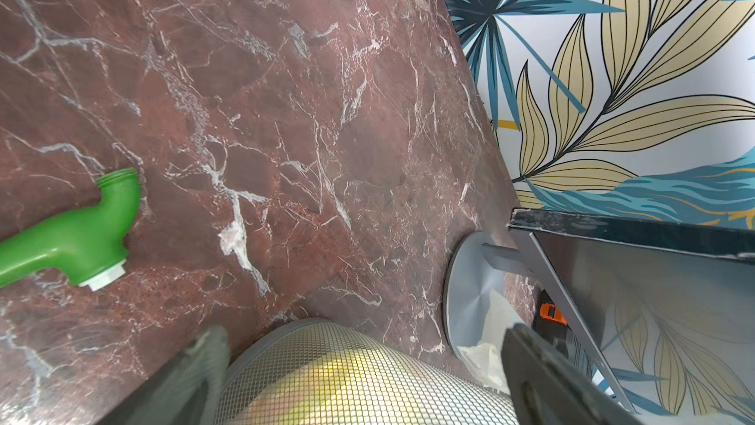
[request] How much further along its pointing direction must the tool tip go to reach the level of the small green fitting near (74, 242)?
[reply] 6.2 centimetres
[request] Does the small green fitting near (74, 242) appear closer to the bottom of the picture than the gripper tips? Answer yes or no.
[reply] No
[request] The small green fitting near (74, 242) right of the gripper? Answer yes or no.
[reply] No
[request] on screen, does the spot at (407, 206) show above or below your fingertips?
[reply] Above
